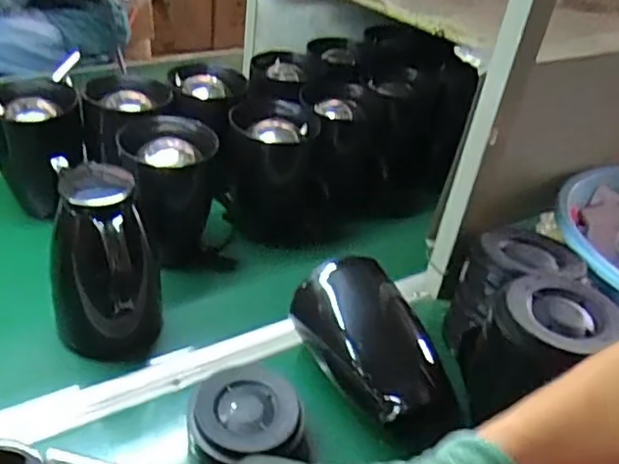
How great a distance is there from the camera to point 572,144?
0.947 metres

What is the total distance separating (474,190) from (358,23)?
1.673ft

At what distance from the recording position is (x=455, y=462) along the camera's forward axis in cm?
35.6

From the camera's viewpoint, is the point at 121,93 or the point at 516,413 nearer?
the point at 516,413

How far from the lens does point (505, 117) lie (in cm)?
76.9

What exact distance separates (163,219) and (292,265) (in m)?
0.210

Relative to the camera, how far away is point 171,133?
0.862m

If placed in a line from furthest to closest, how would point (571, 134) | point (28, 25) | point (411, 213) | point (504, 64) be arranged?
point (28, 25) → point (411, 213) → point (571, 134) → point (504, 64)

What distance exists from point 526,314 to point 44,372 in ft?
1.727

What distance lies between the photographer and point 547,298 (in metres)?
0.633

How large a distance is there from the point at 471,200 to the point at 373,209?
25.4 cm

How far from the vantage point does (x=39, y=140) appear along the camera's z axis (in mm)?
855

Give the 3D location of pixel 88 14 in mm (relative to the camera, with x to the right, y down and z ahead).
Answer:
(-513, -506, 1444)

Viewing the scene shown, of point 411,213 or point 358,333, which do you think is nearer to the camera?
point 358,333

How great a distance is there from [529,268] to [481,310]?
77 millimetres

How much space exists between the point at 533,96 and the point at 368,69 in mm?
380

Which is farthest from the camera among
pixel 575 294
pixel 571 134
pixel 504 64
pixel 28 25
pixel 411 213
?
pixel 28 25

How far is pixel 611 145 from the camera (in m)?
1.024

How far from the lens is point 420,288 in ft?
3.016

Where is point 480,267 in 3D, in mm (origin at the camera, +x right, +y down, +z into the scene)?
(217, 46, 817)

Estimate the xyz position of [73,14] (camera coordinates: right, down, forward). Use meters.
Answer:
(-0.536, -0.496, 1.414)

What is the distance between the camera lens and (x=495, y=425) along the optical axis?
38.4 cm

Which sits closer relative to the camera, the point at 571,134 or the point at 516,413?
the point at 516,413
